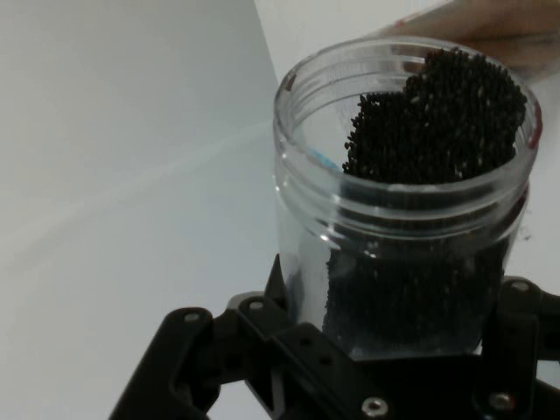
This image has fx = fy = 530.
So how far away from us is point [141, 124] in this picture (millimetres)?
892 millimetres

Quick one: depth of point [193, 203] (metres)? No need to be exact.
0.95 metres

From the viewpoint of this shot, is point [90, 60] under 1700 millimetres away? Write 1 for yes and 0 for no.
1

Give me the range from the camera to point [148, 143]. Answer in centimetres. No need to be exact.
92 centimetres

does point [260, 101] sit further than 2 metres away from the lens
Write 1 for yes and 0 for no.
0

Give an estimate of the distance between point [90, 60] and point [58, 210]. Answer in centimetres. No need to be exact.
24 centimetres

